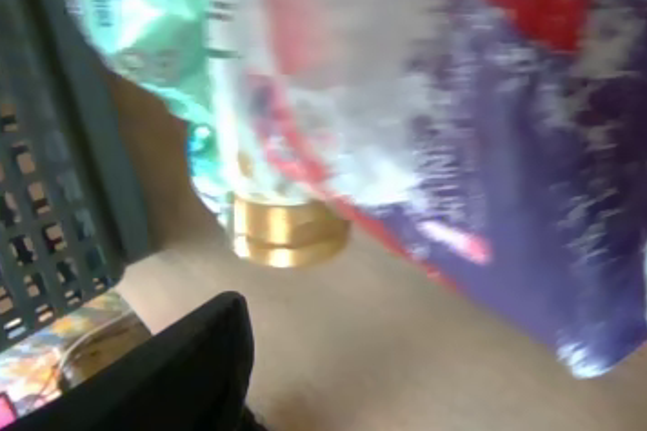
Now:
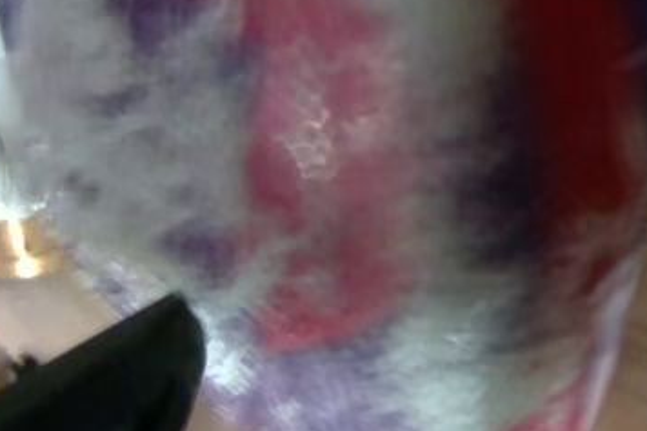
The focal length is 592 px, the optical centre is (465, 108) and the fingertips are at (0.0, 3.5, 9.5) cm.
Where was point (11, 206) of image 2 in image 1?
[287, 194]
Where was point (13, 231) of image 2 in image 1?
[277, 218]
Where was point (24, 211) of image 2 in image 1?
[299, 200]
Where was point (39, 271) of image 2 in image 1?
[292, 267]
